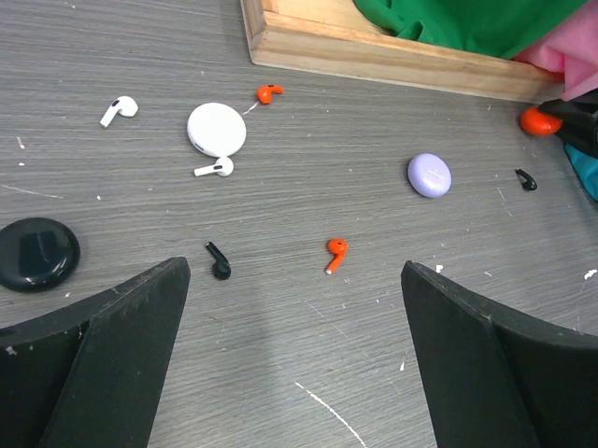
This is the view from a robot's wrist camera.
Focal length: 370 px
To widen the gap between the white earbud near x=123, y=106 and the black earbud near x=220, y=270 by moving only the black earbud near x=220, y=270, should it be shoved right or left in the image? right
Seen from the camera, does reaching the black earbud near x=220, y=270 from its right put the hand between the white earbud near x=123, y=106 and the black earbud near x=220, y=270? no
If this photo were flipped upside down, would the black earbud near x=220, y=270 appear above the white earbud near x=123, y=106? yes
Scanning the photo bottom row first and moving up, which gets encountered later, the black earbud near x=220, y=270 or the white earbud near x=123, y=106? the white earbud
